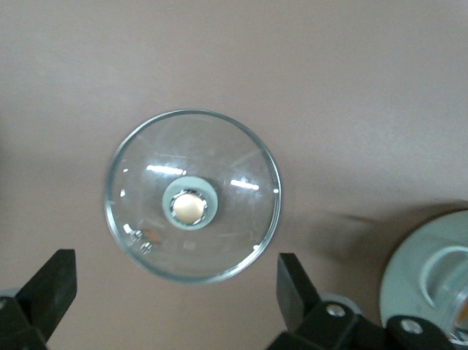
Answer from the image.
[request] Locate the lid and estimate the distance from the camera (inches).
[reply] [222, 235], 18.5 inches
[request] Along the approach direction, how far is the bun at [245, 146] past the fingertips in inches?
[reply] Can't see any bun
